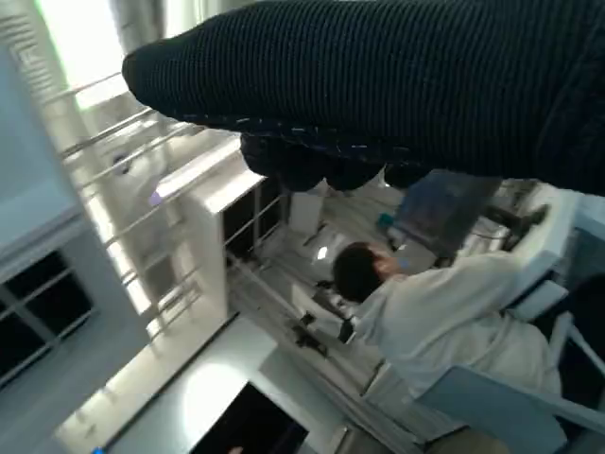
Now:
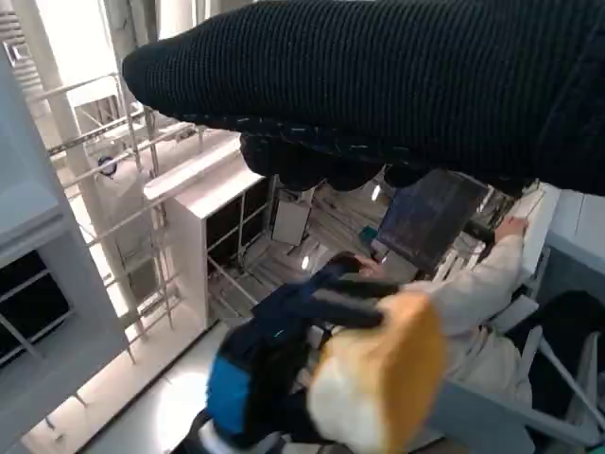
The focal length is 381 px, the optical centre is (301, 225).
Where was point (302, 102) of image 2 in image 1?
on the gripper
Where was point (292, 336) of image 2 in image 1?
moved
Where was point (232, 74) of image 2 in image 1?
on the gripper
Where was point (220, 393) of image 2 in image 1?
moved
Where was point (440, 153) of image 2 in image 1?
on the gripper
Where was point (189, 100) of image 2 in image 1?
on the gripper
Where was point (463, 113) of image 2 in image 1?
on the gripper
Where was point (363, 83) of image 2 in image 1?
on the gripper
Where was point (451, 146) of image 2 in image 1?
on the gripper
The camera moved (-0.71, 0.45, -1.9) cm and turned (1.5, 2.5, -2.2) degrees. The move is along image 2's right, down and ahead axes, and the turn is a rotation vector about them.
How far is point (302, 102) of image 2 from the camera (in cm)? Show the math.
Same point in image 1: it moves with the camera, so can't triangulate
Depth ~ 7.0 cm
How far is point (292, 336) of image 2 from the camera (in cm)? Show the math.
Same point in image 1: it moved, so can't triangulate
Depth ~ 23.8 cm
